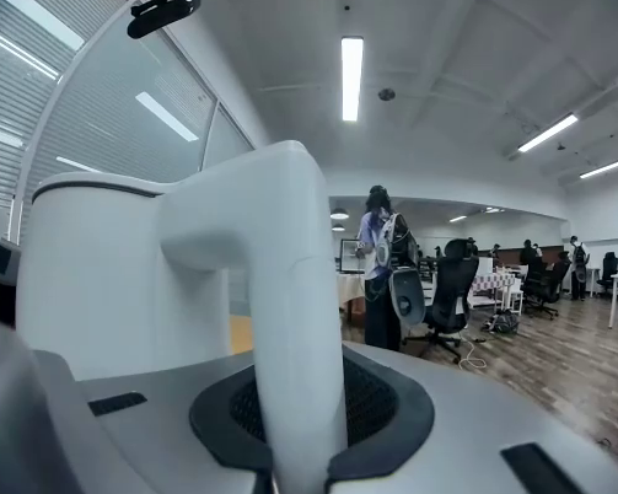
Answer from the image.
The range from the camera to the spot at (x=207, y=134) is 1.31 m.
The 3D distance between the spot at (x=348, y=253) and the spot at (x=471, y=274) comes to 1.61 m.
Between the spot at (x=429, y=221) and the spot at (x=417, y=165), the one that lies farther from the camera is the spot at (x=429, y=221).
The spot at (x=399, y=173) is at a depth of 3.36 m.
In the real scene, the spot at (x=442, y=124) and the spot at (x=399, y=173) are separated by 1.35 m, point to point.
